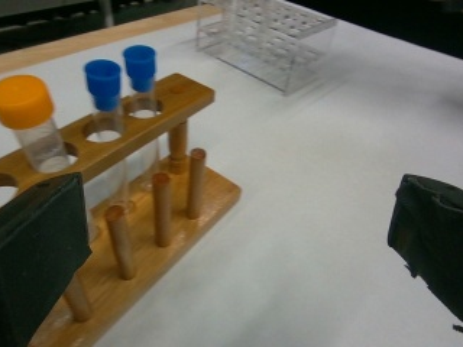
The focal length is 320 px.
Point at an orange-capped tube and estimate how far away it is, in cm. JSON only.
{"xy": [19, 97], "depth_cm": 11.4}
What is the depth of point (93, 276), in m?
0.182
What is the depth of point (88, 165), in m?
0.148
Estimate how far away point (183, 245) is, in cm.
20.4
